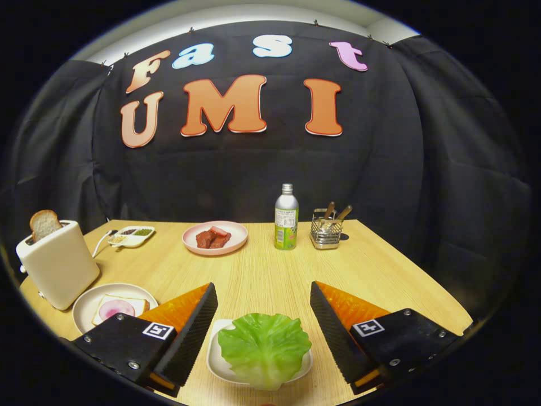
**Judging by depth only, is the bread at column 141, row 304 nearer to the viewer than the spot at pixel column 188, row 256? (yes/no)**
Yes

**So how far away from us is the spot at pixel column 316, row 125 in this picture (cm)?**
Approx. 65.9 cm

**Which one is more distant from the lens: the spot at pixel column 195, row 254 or the spot at pixel column 312, row 138?**
The spot at pixel column 312, row 138

**For this image, determine the depth of the spot at pixel column 222, row 178. (Unit: cm)**
Approx. 73.4 cm

